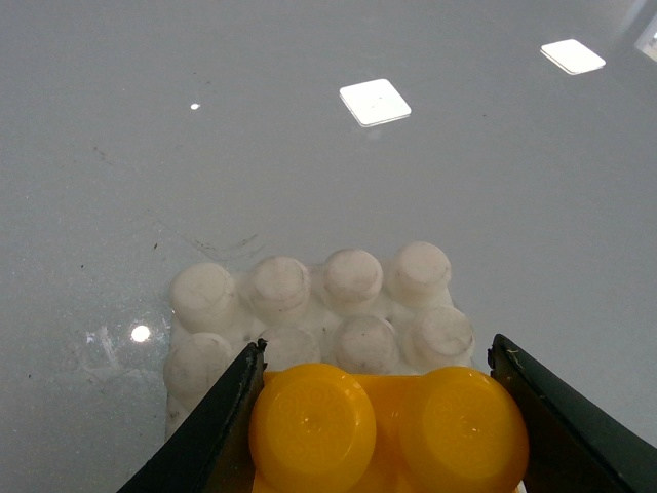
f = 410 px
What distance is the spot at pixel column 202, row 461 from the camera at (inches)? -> 2.6 in
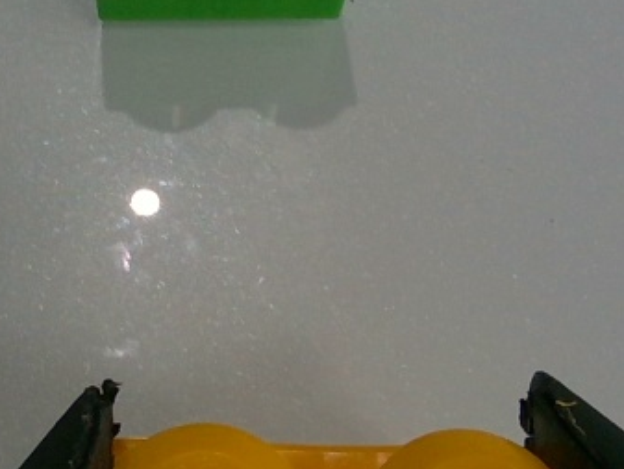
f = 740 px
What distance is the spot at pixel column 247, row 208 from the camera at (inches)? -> 6.7 in
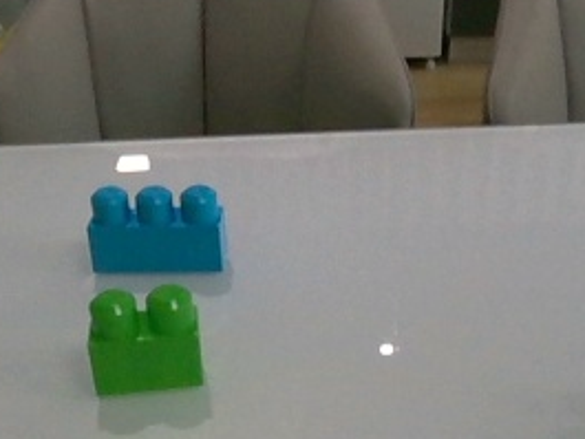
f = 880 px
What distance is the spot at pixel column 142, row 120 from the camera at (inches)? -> 42.4 in
